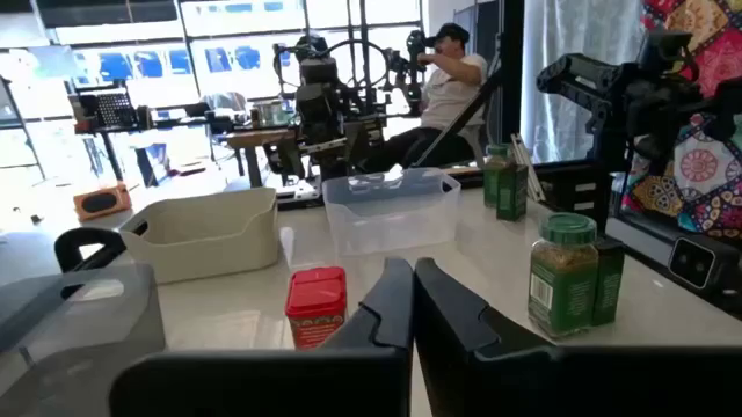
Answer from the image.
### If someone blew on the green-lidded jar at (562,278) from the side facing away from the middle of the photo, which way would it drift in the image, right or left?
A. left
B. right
A.

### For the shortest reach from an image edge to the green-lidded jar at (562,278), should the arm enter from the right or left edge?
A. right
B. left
A.

